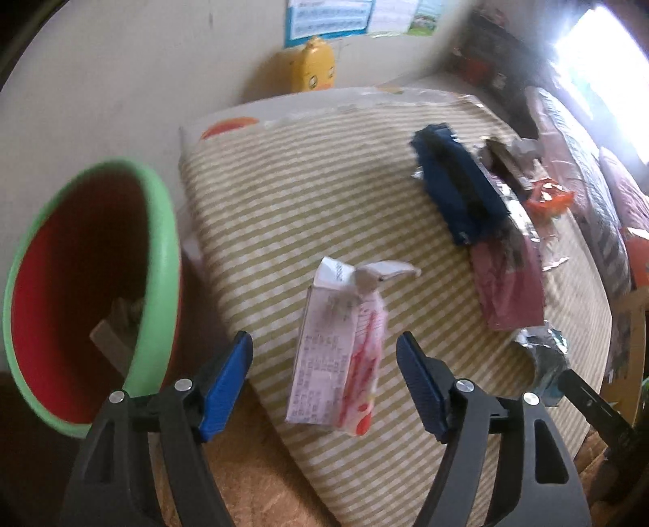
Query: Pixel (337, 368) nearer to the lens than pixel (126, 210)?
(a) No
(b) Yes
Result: (b) Yes
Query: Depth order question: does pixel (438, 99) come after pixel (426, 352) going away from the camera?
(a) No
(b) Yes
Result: (b) Yes
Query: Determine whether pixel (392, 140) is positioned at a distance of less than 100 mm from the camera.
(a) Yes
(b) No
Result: (b) No
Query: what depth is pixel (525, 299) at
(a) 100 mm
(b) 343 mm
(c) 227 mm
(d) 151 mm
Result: (d) 151 mm
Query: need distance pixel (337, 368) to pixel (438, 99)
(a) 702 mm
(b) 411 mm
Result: (b) 411 mm
